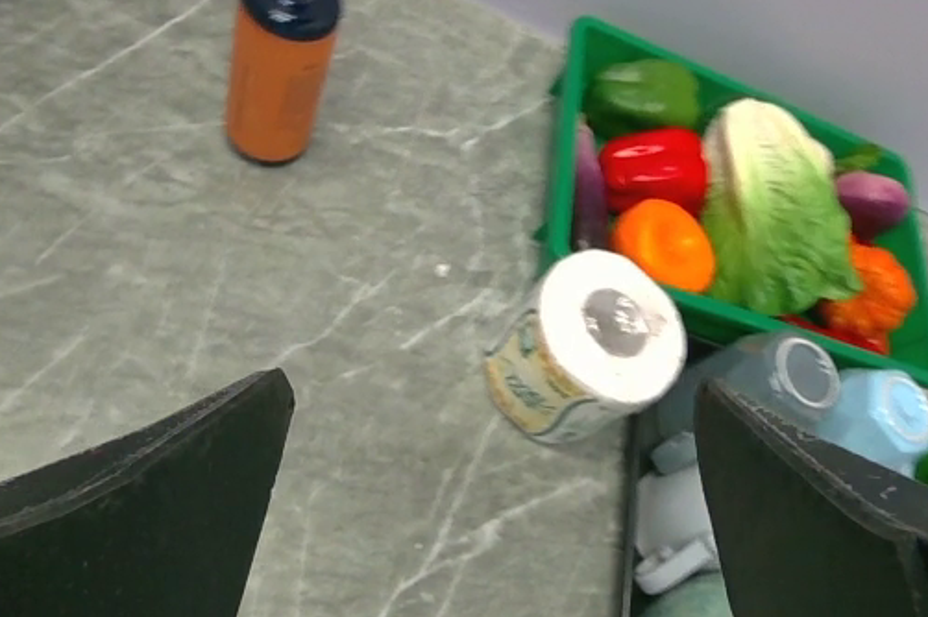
Drawing a vertical line through the roll seen at column 590, row 350, how many of the orange soap bottle seen at column 291, row 4 and the roll seen at column 590, row 350 lie strictly to its right in the picture: none or one?
[1] none
[2] one
[1] none
In an upside-down mirrored copy of this picture, flipped only top to bottom, which half holds the orange soap bottle seen at column 291, row 4: left or right?
[1] left
[2] right
[1] left
